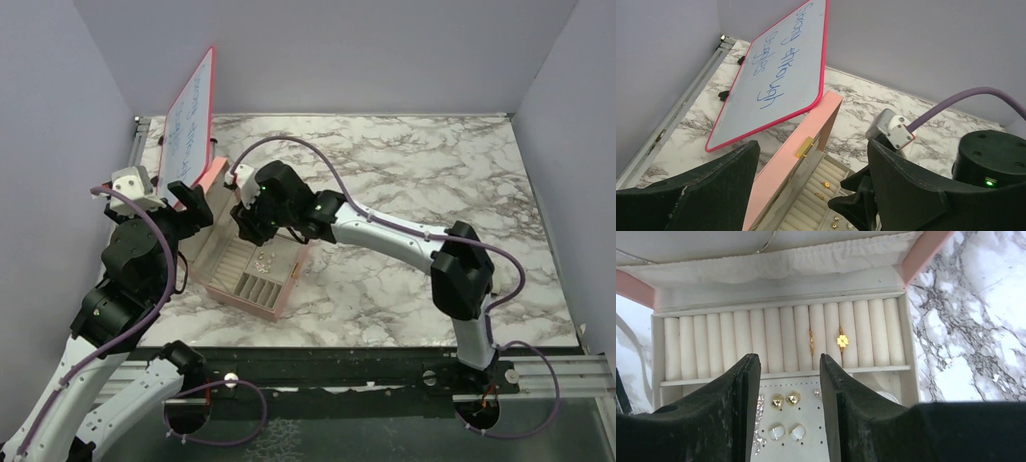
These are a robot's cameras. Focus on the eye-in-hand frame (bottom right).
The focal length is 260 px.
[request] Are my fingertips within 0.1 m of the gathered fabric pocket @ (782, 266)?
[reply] Yes.
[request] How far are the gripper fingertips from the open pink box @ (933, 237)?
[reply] approx 117 mm
